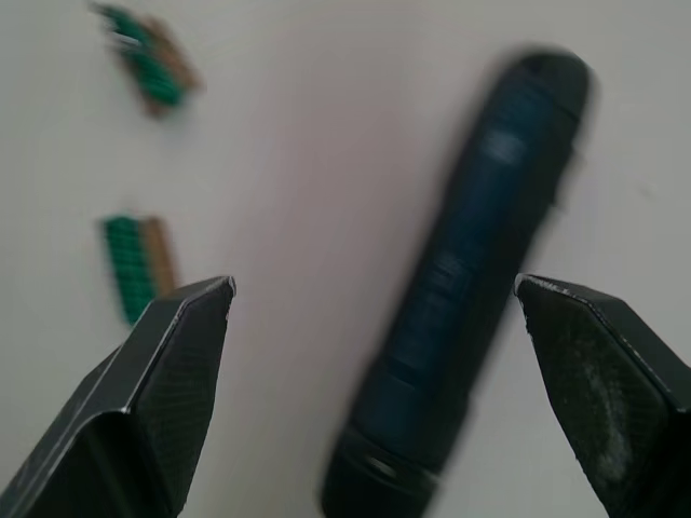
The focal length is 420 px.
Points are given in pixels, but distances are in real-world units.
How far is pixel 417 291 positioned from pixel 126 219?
4.96 inches

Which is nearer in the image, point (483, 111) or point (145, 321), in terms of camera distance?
point (145, 321)

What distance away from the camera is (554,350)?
0.086m

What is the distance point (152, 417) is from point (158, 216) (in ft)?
0.477

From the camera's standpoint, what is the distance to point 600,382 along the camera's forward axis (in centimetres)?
7.0

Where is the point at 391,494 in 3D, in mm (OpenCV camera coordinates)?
(14, 75, 132)

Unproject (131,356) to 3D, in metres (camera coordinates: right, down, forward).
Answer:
(-0.033, 0.015, 0.064)

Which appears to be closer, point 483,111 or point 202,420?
point 202,420

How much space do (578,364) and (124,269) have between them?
0.557 ft

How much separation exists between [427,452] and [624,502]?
0.076 metres

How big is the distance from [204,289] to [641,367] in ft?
0.252

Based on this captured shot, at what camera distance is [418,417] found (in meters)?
0.134

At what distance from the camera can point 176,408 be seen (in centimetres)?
6.8

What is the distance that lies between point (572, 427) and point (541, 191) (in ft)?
0.266

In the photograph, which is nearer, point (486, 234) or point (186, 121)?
point (486, 234)

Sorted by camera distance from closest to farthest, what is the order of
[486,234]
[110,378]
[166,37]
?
[110,378]
[486,234]
[166,37]

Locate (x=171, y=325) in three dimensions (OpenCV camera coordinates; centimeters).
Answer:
(-2.9, 1.1, 7.0)

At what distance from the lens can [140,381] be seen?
0.060 meters

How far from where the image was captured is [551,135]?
0.135m

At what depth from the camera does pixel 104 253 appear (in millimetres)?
193

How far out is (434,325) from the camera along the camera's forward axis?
13.5cm

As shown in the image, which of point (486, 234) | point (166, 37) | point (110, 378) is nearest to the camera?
point (110, 378)

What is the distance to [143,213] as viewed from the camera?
0.625 ft
